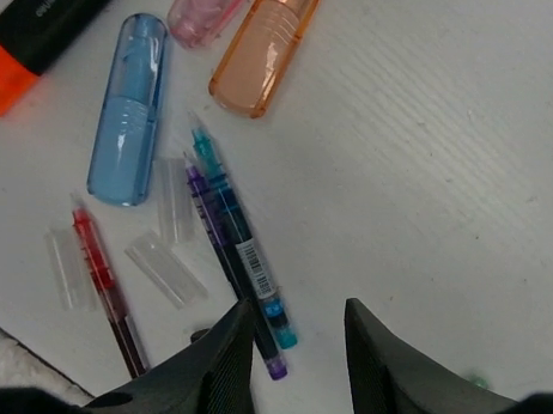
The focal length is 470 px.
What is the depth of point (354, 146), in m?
0.221
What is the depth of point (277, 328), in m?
0.238
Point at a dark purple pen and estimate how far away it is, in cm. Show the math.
Location: (231, 263)
Endpoints: (185, 161), (282, 377)
Size in pixels = √((282 - 185)² + (377 - 161)²) = 237 px
Actual size ≈ 11.9 cm
Depth = focal length × actual size / size in pixels = 470 × 11.9 / 237 = 23.6 cm
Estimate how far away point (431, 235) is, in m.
0.231
